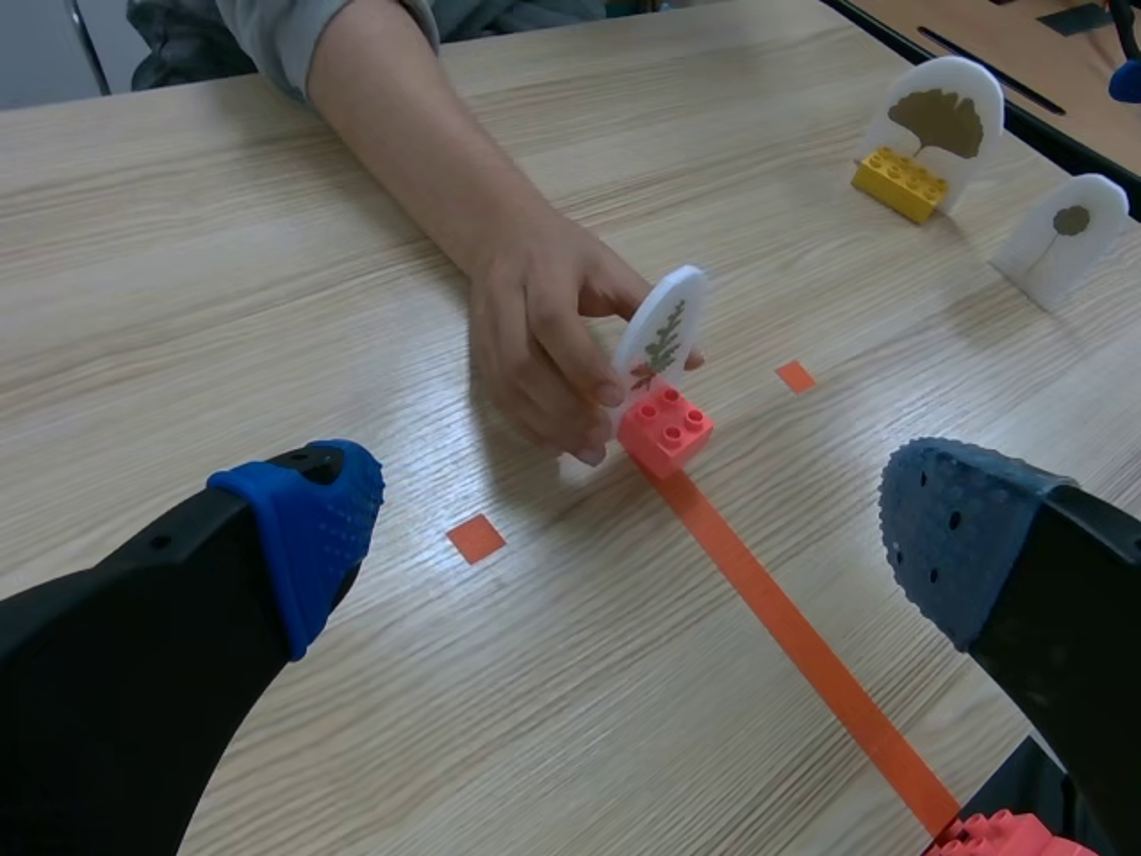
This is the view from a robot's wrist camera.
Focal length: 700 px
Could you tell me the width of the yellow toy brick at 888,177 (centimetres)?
That'd be about 4.2 cm.
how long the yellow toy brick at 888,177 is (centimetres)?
I'd guess 6.6 cm.
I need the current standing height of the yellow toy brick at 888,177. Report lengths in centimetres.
I'd say 2.1 cm.
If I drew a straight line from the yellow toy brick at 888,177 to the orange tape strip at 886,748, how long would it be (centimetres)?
41.9 cm or so.
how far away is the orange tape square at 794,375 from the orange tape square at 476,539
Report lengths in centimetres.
Around 21.7 cm, point to point.
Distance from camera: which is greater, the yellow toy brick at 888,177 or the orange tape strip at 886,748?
The yellow toy brick is deeper.
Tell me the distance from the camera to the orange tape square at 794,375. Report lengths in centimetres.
Close to 41.6 cm.
